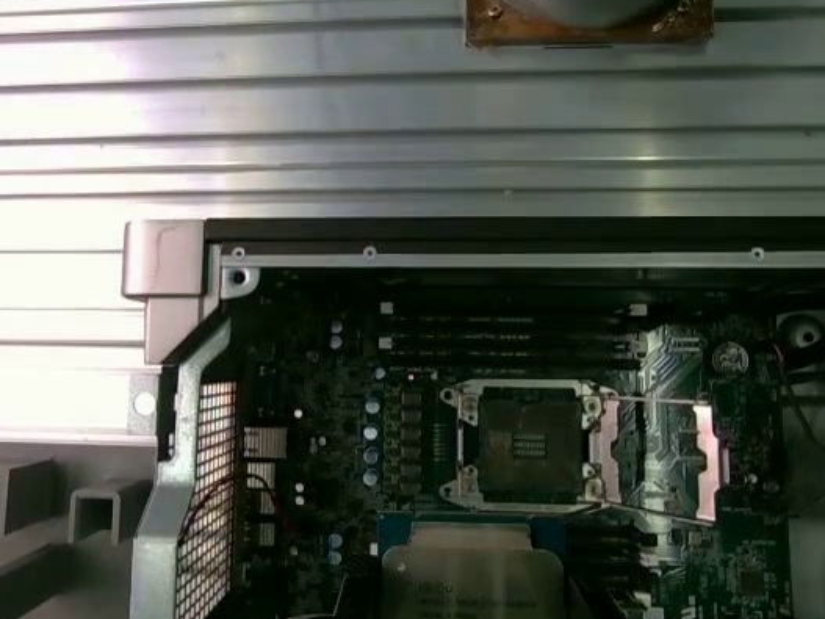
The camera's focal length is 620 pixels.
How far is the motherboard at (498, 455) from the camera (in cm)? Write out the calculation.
Physical size ≈ 29.9 cm
Edge pixels: (243, 436), (785, 477)
Size in pixels = √((785 - 243)² + (477 - 436)²) = 544 px
Depth = focal length · physical size / size in pixels = 620 · 29.9 / 544 = 34.1 cm
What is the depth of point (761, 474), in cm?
33.9
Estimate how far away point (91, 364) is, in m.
0.40
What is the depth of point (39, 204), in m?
0.42
